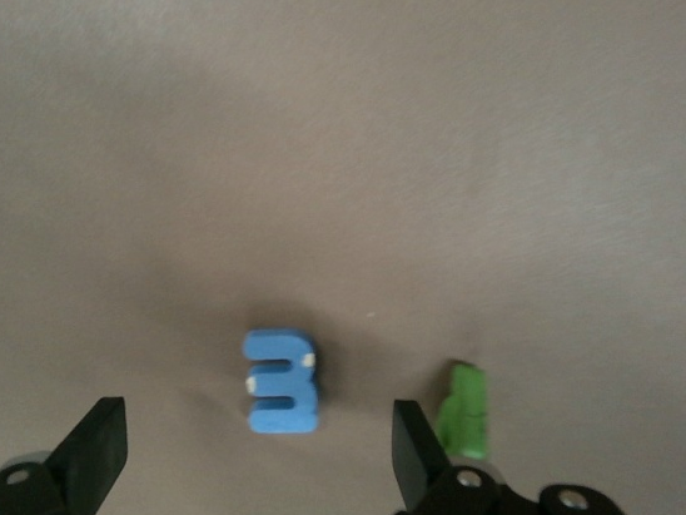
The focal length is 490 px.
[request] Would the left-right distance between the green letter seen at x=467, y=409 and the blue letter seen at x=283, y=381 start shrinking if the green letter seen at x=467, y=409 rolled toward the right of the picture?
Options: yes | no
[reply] no
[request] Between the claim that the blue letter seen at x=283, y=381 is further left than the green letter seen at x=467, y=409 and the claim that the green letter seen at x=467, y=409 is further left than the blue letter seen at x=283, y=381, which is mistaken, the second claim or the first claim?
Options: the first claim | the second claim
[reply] the second claim
